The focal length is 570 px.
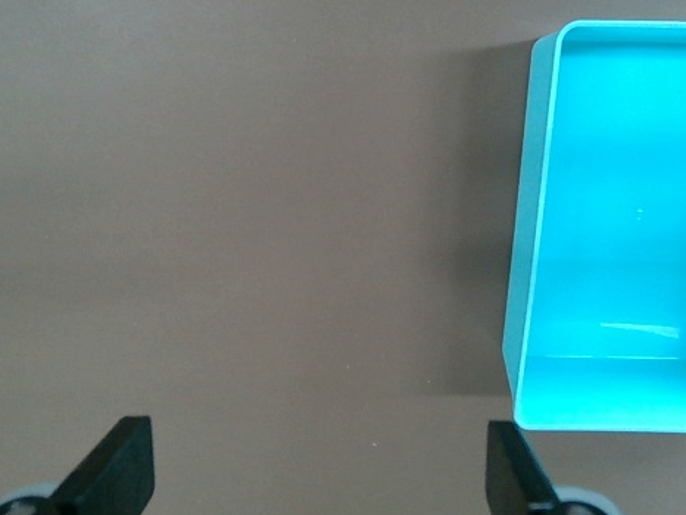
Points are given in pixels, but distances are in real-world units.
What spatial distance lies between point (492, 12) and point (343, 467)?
18.39 inches

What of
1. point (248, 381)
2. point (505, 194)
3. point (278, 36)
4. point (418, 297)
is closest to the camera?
point (278, 36)

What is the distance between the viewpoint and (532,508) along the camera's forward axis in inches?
4.48

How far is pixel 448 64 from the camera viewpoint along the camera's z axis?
0.468 meters

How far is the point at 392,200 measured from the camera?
1.676 feet

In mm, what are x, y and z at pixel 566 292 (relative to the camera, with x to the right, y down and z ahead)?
(210, 32, 531)

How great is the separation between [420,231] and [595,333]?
0.651 feet

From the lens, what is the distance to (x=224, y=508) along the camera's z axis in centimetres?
64.1

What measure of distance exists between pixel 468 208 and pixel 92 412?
0.439 meters

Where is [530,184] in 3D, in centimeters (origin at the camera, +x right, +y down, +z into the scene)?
(14.8, -5.7, 44.0)

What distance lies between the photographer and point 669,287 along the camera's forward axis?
521mm

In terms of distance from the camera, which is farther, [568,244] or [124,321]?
[124,321]

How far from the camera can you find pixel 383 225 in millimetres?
519

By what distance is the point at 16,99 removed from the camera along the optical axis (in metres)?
0.502

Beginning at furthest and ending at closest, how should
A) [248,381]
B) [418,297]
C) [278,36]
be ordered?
[248,381], [418,297], [278,36]

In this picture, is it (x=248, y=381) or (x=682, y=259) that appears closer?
(x=682, y=259)

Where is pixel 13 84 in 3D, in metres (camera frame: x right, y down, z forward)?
(-0.288, -0.152, 0.497)

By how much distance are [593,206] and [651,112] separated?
0.093 m

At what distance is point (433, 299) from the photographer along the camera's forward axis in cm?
54.1

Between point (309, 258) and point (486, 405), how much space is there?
0.233 meters

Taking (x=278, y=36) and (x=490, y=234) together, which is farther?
(x=490, y=234)

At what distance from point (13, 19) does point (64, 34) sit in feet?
0.143

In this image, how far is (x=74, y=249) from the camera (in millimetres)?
547
